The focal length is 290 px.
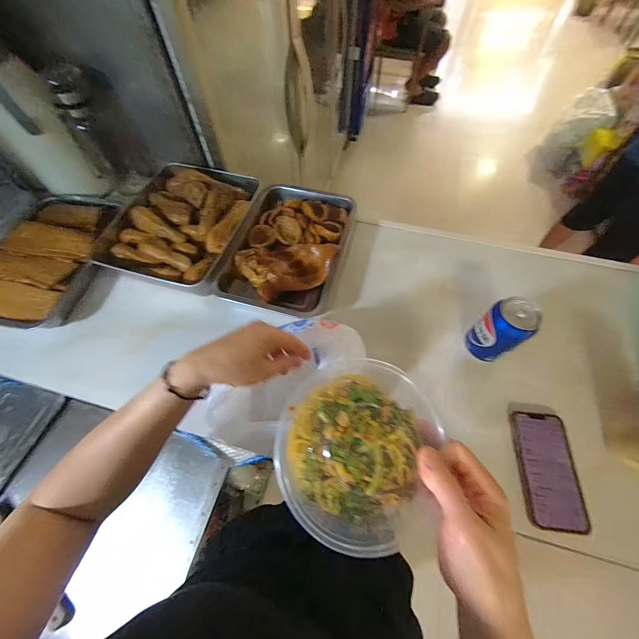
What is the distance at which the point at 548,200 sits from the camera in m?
1.930

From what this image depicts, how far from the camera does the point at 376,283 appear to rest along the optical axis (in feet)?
1.801

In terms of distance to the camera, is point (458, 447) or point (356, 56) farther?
point (356, 56)

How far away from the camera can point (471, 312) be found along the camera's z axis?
521mm

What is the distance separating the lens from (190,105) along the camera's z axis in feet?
1.810

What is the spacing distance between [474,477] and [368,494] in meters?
0.084

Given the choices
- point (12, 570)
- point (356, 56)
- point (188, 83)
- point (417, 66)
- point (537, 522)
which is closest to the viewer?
point (12, 570)

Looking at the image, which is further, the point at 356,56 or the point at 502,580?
the point at 356,56

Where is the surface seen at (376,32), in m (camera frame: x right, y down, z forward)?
(0.381, -1.919, 1.944)

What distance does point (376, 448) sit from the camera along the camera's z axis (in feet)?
0.781

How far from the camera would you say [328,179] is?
1.674 meters

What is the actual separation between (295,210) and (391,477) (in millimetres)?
531

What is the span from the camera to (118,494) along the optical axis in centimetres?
29.1

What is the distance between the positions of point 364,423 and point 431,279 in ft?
1.284

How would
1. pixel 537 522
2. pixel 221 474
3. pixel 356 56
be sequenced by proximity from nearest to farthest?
pixel 537 522 → pixel 221 474 → pixel 356 56

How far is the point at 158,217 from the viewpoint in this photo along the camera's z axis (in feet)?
1.876

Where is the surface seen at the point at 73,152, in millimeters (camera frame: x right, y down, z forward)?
(-537, -364, 636)

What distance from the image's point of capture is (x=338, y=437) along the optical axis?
0.770 feet

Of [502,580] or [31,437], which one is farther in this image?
[31,437]

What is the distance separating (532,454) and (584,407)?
0.125 m

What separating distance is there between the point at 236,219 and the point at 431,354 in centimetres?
43.9

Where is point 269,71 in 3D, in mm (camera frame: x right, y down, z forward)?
(-156, -764, 898)

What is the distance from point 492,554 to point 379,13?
2708 mm
